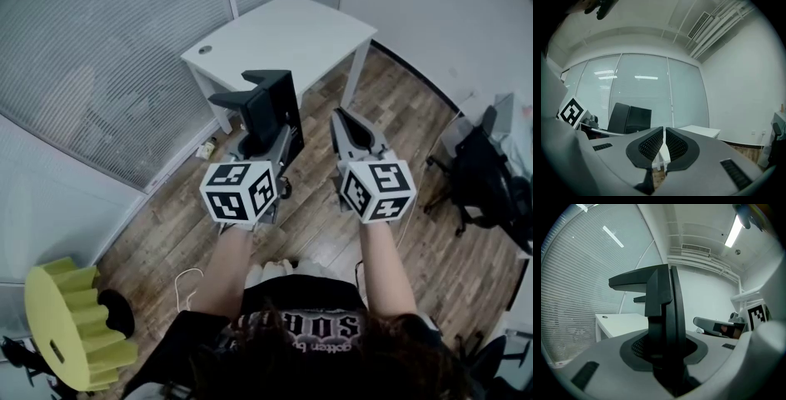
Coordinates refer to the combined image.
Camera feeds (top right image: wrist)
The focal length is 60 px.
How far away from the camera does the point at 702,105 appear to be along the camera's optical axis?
4.239ft

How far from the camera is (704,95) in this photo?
54.49 inches

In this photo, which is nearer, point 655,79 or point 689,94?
point 655,79

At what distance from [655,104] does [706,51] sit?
2430mm

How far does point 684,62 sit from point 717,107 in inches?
57.36

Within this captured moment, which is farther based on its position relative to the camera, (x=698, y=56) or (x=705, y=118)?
(x=698, y=56)

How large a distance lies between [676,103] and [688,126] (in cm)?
50.4

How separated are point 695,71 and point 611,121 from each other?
1.936 meters

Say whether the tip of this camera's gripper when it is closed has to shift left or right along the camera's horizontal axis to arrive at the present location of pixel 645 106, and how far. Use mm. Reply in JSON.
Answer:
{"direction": "left", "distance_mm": 291}

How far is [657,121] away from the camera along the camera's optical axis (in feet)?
2.980

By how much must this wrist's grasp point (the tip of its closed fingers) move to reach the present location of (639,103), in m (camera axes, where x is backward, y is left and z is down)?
(-0.777, 0.375, 0.045)

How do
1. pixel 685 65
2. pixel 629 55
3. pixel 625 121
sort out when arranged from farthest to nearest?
pixel 685 65 → pixel 629 55 → pixel 625 121

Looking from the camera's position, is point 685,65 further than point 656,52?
Yes

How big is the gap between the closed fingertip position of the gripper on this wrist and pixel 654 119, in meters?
0.861

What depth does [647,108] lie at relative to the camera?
90.2 centimetres

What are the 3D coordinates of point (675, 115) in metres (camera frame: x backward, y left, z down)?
(-1.015, -0.205, 0.327)

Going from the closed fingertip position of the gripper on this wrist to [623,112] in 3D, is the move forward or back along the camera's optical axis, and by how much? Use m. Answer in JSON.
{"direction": "forward", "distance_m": 0.039}

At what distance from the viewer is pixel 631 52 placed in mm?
990

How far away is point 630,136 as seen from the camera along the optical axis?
61mm

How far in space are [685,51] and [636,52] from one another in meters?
1.545

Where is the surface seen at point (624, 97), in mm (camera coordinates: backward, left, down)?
(-831, 632, -13)

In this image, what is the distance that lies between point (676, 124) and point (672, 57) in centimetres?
155.0

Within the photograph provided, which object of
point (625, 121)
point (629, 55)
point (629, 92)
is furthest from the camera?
point (629, 55)

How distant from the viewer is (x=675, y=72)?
48.35 inches

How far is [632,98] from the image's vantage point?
868mm

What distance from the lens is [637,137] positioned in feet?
0.199

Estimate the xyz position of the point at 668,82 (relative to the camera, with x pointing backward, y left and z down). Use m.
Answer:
(-1.118, -0.095, -0.303)
